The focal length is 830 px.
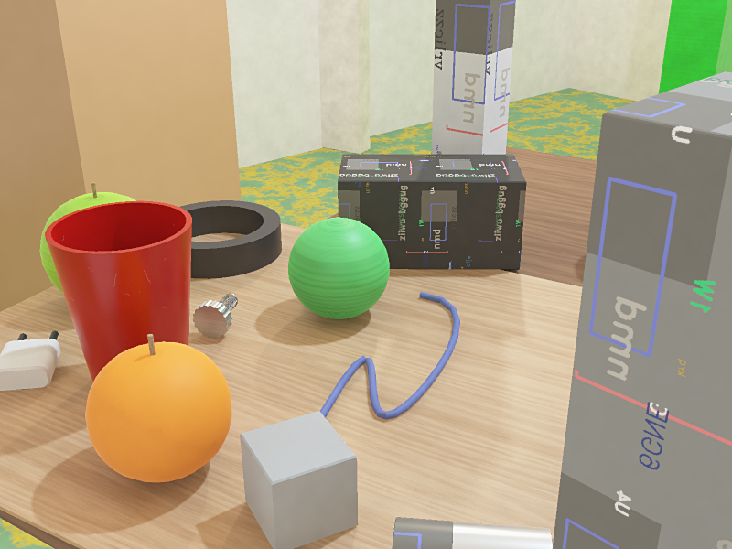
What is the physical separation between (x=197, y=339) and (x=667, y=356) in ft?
1.20

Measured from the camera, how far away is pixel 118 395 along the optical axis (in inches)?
14.51

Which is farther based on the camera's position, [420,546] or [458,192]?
[458,192]

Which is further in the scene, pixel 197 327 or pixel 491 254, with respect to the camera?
pixel 491 254

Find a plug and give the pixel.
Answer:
(28, 362)

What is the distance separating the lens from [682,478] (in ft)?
0.71

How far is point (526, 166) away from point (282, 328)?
0.41 m

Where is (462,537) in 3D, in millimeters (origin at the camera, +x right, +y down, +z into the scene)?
(37, 101, 317)

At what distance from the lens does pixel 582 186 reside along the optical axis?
0.79 metres

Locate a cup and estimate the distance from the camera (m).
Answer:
(123, 279), 0.417 m

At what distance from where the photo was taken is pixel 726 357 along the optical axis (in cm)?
19.7

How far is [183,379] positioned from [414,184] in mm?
269

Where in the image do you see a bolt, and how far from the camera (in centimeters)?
[215, 317], 51.7 centimeters

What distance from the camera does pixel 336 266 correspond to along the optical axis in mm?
508

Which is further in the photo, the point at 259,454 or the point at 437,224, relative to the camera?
the point at 437,224

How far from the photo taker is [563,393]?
465mm

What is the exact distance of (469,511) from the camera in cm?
37.8

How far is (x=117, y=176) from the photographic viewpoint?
1.80 m

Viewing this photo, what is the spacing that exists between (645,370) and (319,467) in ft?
0.56

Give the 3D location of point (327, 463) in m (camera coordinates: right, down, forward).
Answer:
(-0.016, 0.080, 0.349)

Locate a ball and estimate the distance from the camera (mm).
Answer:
(339,268), 508 mm
